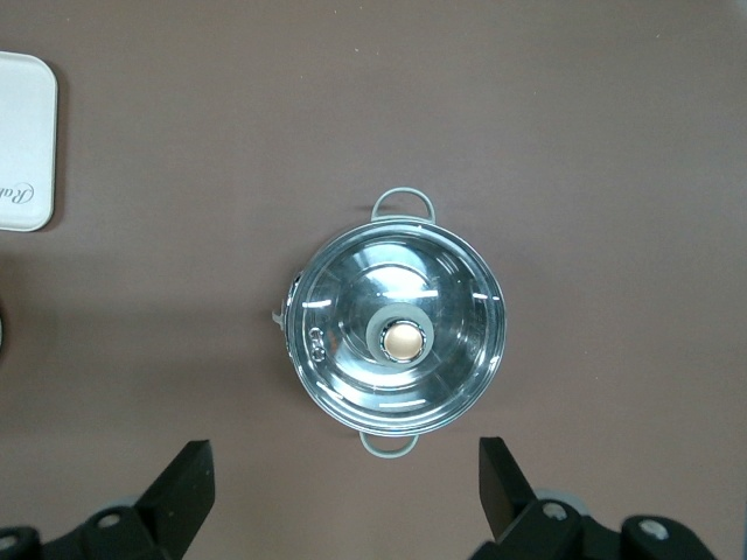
Work out how far the gripper fingertips are from the steel pot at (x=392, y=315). In millimeters, please. around 297 millimetres
